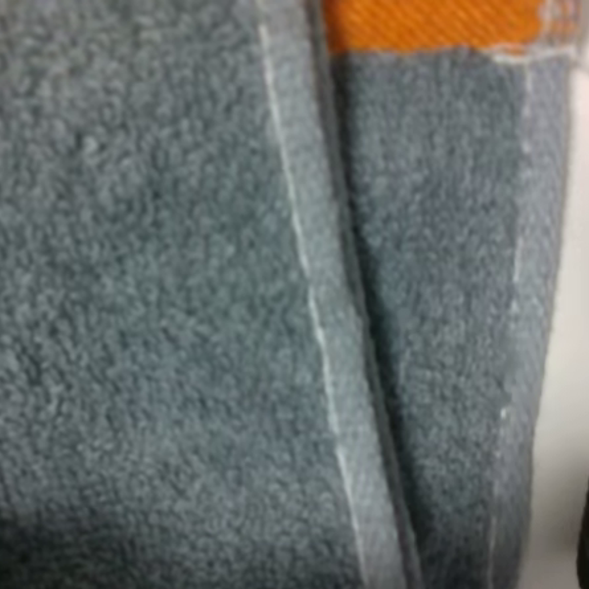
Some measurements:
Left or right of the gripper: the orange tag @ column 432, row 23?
right
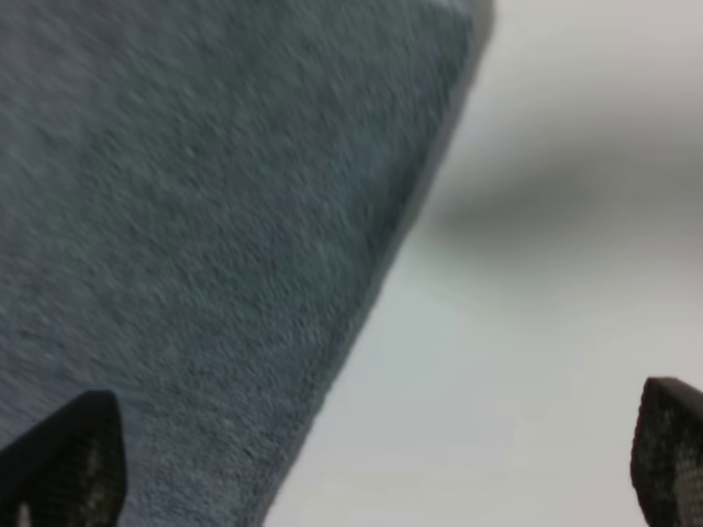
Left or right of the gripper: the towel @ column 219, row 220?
left
